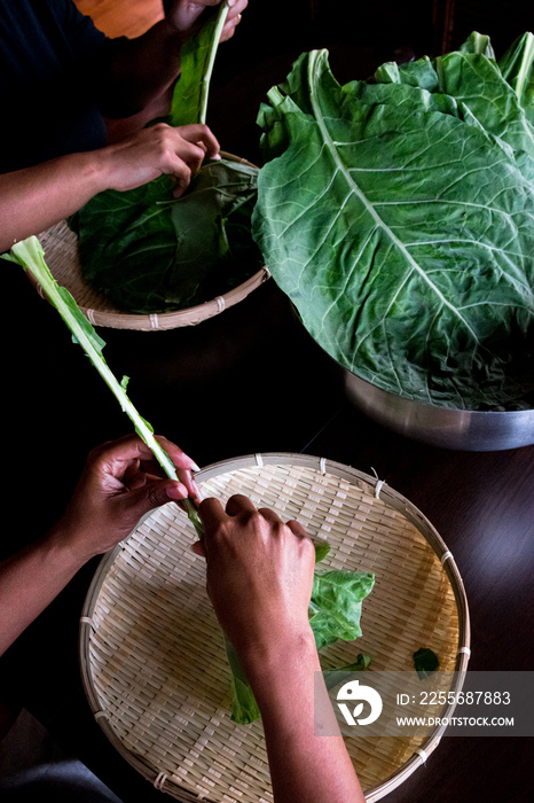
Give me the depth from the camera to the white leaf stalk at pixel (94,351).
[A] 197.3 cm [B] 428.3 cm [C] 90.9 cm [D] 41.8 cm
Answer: [C] 90.9 cm
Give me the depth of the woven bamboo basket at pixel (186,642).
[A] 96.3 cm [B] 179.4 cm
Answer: [A] 96.3 cm
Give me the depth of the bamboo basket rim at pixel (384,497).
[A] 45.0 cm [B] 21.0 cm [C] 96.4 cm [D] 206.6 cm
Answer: [C] 96.4 cm
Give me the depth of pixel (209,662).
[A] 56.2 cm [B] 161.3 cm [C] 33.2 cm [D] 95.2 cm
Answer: [D] 95.2 cm
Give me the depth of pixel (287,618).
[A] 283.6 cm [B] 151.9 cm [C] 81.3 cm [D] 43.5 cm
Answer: [C] 81.3 cm
